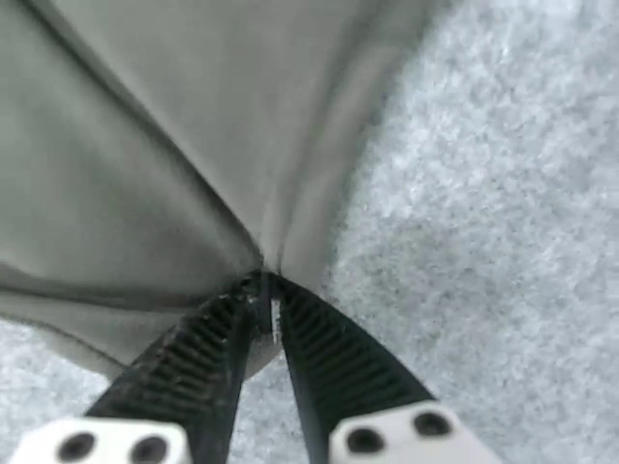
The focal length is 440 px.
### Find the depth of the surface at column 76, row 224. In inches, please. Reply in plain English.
Along the camera's viewing axis, the surface at column 76, row 224 is 4.7 inches out.

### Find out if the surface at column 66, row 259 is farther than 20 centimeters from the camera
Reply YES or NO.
NO

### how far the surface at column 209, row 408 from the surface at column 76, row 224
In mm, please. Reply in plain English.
The real-world distance between the surface at column 209, row 408 and the surface at column 76, row 224 is approximately 66 millimeters.

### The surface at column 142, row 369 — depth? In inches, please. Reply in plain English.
The surface at column 142, row 369 is at a depth of 3.6 inches.

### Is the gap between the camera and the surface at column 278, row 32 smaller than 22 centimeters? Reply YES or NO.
YES

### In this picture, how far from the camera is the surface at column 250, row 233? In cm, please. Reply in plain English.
The surface at column 250, row 233 is at a depth of 12.2 centimeters.

